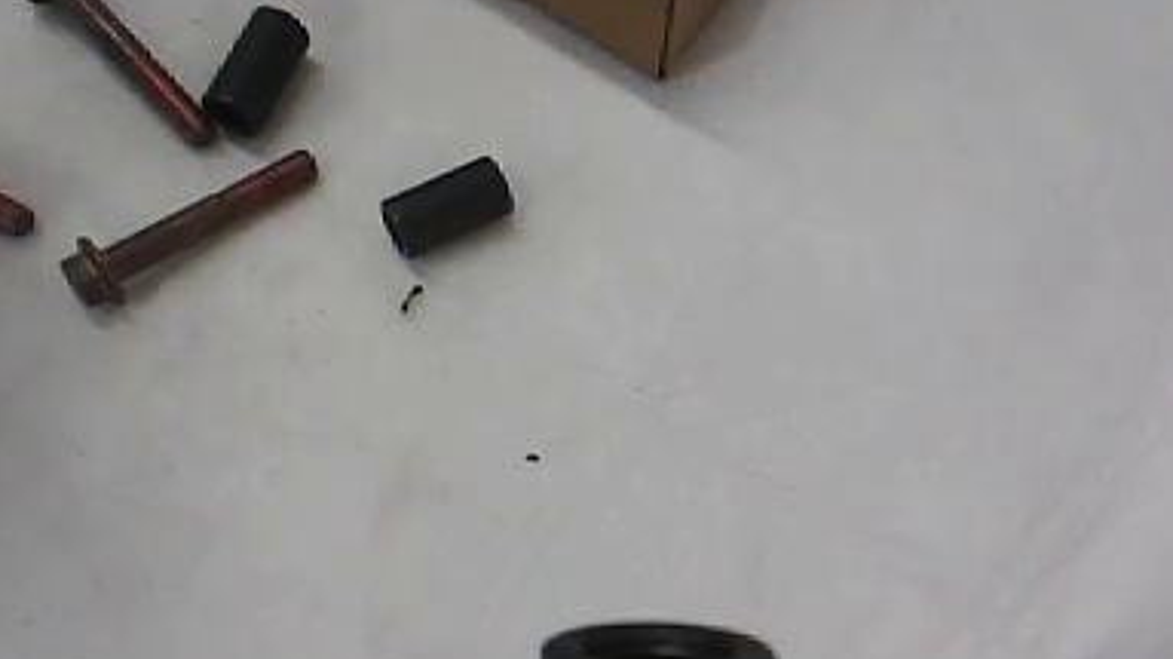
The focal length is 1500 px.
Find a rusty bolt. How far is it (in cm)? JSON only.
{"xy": [96, 274], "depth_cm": 39.2}
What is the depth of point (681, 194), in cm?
42.9
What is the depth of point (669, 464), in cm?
40.5
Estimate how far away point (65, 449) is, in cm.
39.1
